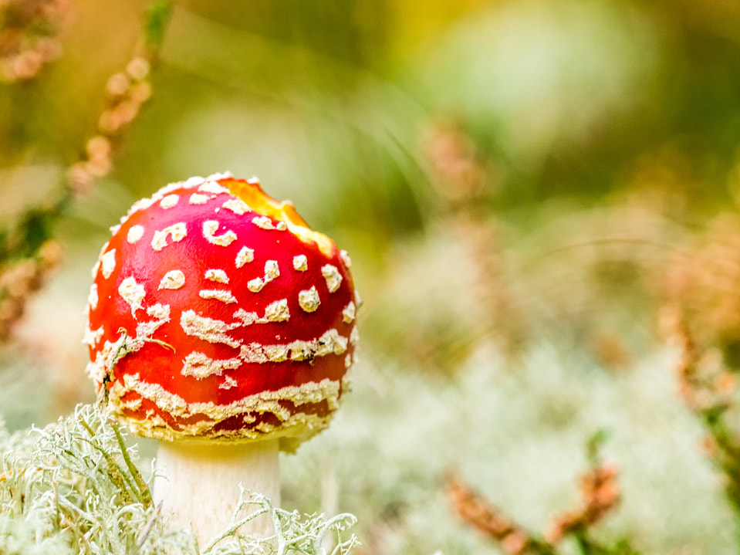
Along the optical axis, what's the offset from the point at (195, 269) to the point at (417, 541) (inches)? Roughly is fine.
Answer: Close to 4 in.
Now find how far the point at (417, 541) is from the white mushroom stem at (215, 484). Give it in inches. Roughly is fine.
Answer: Roughly 3 in in a straight line.
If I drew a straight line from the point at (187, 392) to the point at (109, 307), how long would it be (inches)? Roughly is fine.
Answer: It comes to 1 in.
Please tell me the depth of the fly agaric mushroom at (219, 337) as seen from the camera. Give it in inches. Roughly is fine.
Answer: Maybe 9 in.
